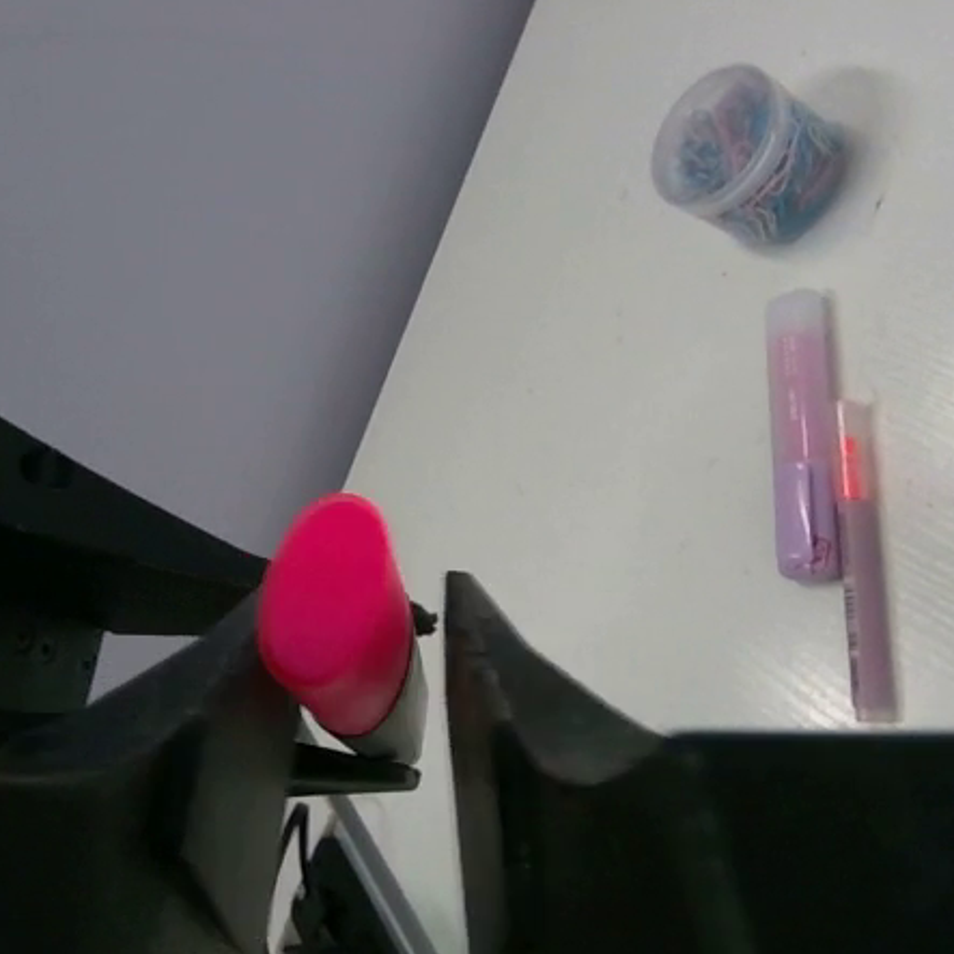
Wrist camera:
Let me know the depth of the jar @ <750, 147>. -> Around 33.0 centimeters
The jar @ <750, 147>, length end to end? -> Around 7.7 centimeters
